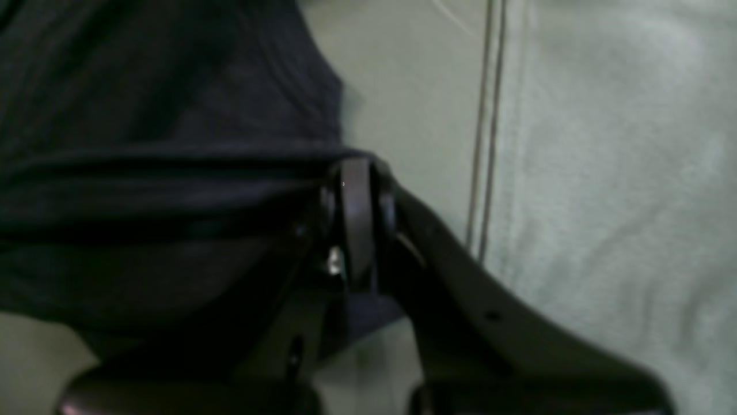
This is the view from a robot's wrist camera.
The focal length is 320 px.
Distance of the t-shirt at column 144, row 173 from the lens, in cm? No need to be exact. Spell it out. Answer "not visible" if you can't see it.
Sixteen centimetres
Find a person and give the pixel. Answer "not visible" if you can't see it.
not visible
